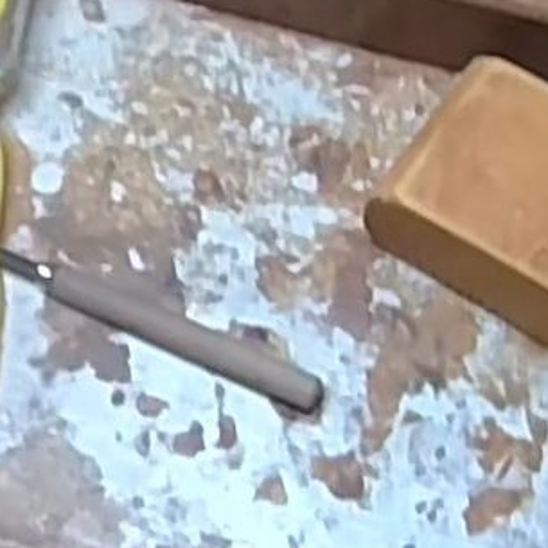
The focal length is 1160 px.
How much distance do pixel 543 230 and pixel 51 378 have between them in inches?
7.03

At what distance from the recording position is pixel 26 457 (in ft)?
1.303

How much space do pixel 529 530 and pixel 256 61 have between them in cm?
21.2

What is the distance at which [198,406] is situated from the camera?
1.331ft

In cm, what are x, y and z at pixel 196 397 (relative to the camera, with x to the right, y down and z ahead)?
(-2.7, 4.4, 40.7)

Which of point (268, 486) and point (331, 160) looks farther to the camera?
point (331, 160)

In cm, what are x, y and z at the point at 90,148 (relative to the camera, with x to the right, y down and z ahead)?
(-7.1, -4.9, 45.1)

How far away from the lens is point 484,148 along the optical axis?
408 millimetres

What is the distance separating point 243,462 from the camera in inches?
15.65

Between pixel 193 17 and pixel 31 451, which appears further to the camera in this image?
pixel 193 17

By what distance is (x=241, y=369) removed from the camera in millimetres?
409

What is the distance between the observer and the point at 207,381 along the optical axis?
16.13 inches

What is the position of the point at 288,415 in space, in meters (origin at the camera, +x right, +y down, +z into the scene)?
(0.005, 0.050, 0.404)

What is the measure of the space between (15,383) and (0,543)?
5.7 cm

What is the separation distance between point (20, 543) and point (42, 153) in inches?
5.96

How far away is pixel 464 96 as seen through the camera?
1.377 feet

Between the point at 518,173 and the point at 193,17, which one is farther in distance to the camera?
the point at 193,17

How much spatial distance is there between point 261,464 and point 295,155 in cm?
12.5

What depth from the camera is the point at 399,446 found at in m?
0.401

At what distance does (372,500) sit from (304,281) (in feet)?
0.279

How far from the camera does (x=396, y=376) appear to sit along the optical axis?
412 millimetres
